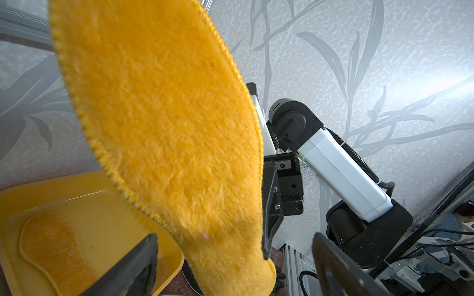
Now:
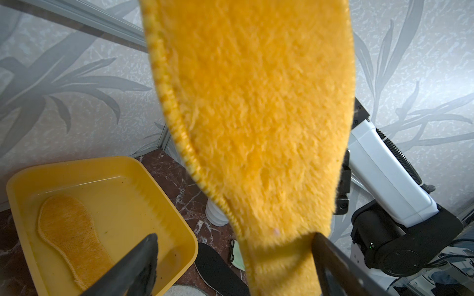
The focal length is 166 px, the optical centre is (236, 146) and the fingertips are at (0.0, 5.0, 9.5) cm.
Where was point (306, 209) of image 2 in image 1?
[233, 215]
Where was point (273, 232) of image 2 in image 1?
[203, 237]
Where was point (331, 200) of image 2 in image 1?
[256, 206]
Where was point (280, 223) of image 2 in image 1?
[210, 229]
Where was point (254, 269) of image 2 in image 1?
[196, 269]
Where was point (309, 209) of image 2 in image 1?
[235, 215]
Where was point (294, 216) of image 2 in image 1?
[221, 222]
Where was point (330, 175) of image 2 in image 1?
[248, 187]
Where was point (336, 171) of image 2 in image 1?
[255, 184]
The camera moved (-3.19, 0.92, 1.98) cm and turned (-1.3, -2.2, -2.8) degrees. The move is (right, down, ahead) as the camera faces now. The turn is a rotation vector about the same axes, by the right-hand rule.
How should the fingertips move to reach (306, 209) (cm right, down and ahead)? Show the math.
In image 1: (233, 215)
Lens distortion: small
With the camera's turn undone = (233, 215) rotated by (1.3, 2.2, 2.8) degrees = (236, 211)
Disparity in x = 236 - 306 = -70 px
Pixels from centre = 236 - 236 = 0 px
Depth = (focal length * move right - pixels from centre * move ahead) / disparity = (166 * (-3.19) - 0 * 1.98) / (-70) = (-529.54 - 0) / (-70) = -529.54 / (-70) = 7.6 cm
Right of the camera ~ 3.2 cm
Down from the camera ~ 2.7 cm
Offset = (right, down, depth) - fingertips = (3.2, 2.7, 7.6) - (0.0, 5.0, 9.5) = (3.2, -2.3, -1.9) cm
Would the fingertips close on that exact spot? no
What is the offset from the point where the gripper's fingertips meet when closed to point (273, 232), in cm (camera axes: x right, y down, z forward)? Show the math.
In image 1: (203, 237)
Lens distortion: small
With the camera's turn undone = (203, 237) rotated by (1.3, 2.2, 2.8) degrees = (206, 230)
Disparity in x = 206 - 273 = -67 px
Pixels from centre = 206 - 236 = -30 px
Depth = (focal length * move right - pixels from centre * move ahead) / disparity = (166 * (-3.19) - (-30) * 1.98) / (-67) = (-529.54 - (-59.4)) / (-67) = -470.14 / (-67) = 7.0 cm
Right of the camera ~ 1.6 cm
Down from the camera ~ 3.4 cm
Offset = (right, down, depth) - fingertips = (1.6, 3.4, 7.0) - (0.0, 5.0, 9.5) = (1.6, -1.6, -2.5) cm
Would the fingertips close on that exact spot? no
